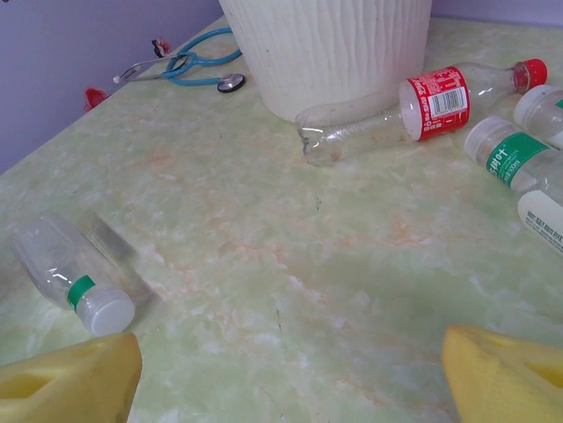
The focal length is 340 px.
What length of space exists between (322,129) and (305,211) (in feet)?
0.276

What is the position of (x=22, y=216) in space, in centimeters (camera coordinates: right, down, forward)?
(-36.2, 0.6, 46.8)

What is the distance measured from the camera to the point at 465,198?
308mm

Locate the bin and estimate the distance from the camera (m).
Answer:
(325, 54), 0.337 m

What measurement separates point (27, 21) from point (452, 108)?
2.172ft

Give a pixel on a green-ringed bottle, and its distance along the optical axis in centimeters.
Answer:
(75, 273), 30.7 centimeters

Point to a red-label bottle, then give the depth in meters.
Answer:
(422,106), 0.320 meters

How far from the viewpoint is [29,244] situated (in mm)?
338

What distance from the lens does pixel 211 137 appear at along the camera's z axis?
46.6 centimetres

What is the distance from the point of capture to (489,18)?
1.596ft

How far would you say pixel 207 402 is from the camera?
26.0 centimetres

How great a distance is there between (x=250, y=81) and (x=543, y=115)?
380 millimetres

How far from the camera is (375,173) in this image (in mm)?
353

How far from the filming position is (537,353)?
72 mm

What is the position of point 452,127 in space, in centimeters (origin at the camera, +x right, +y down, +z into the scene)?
(16.7, -8.4, 33.6)

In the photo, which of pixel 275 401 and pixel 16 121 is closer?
pixel 275 401

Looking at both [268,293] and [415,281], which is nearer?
[415,281]

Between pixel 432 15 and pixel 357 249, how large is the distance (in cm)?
45.1

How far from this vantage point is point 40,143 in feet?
2.097

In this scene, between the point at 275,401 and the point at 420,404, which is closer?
the point at 420,404
